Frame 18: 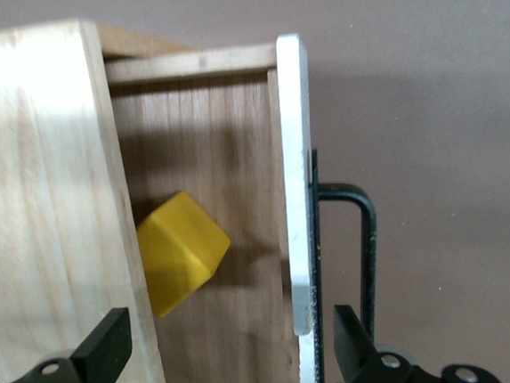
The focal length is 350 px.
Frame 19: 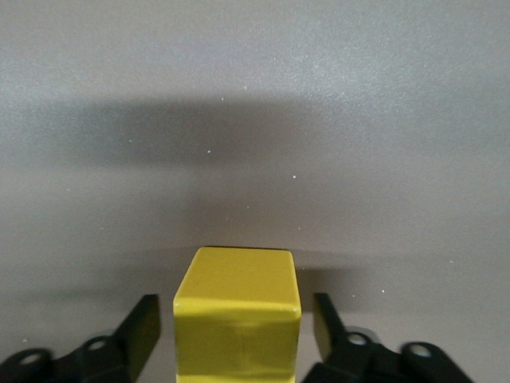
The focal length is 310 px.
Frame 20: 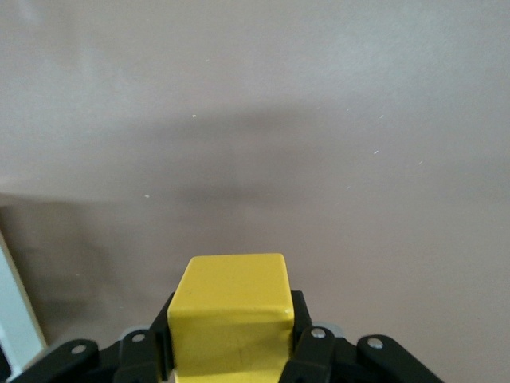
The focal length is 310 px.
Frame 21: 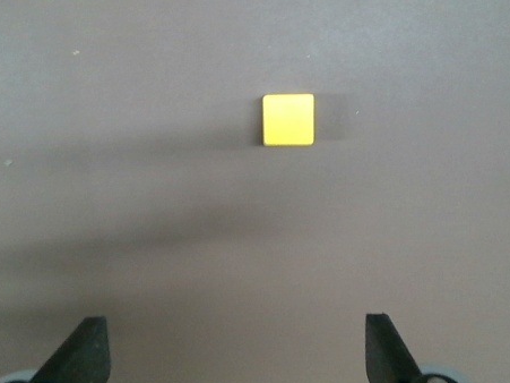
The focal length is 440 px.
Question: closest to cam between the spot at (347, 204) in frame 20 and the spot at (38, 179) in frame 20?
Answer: the spot at (347, 204) in frame 20

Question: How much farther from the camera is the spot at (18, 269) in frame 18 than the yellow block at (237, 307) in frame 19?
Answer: 5.2 centimetres

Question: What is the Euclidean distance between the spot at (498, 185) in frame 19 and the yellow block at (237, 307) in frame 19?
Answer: approx. 14.1 centimetres

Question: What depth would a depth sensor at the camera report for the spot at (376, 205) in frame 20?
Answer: approx. 43.3 centimetres

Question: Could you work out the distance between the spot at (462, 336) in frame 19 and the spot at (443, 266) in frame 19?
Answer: approx. 4.7 centimetres

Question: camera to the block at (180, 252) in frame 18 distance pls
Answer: approx. 18.2 centimetres

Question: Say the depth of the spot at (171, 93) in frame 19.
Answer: approx. 14.6 centimetres

